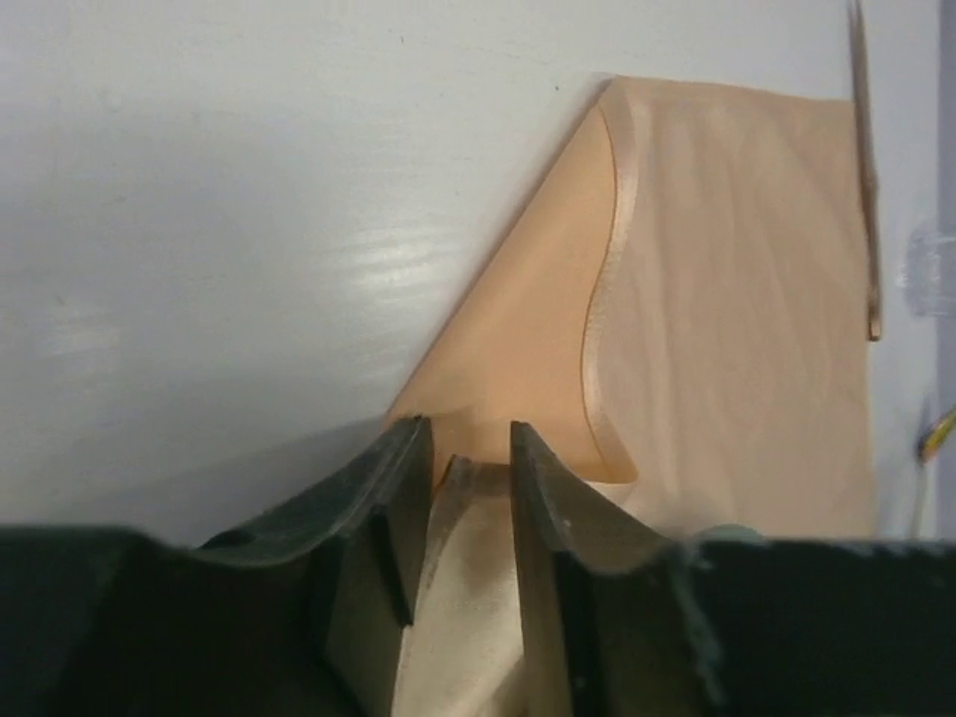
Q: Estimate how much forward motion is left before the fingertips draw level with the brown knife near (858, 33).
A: About 29.6 centimetres.
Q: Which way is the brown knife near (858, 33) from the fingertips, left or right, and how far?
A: It comes to 22.6 centimetres right.
